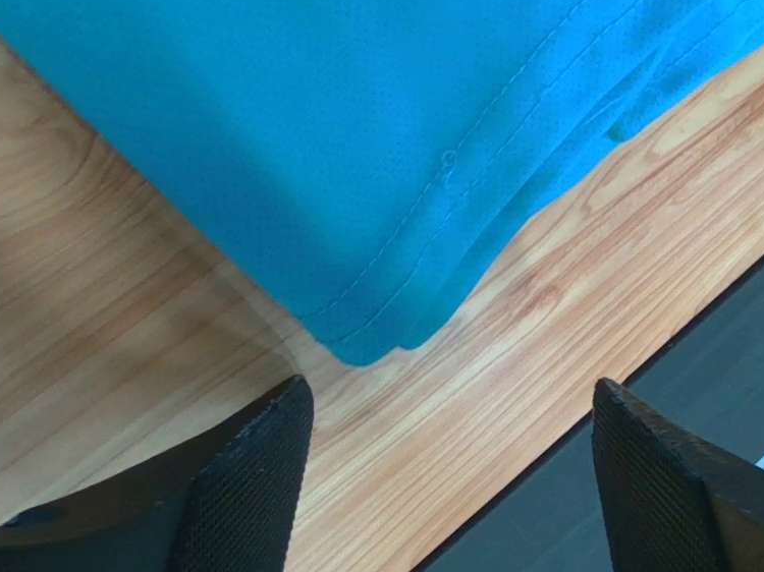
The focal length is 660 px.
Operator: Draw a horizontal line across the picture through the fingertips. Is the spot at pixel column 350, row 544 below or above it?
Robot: In the picture, the spot at pixel column 350, row 544 is below the fingertips.
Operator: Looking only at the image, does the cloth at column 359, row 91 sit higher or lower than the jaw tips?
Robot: In the image, the cloth at column 359, row 91 appears higher than the jaw tips.
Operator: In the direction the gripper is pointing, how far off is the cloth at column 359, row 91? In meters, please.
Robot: Roughly 0.026 meters.
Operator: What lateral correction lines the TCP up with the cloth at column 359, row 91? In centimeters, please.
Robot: I'd say 1.6 centimeters left.
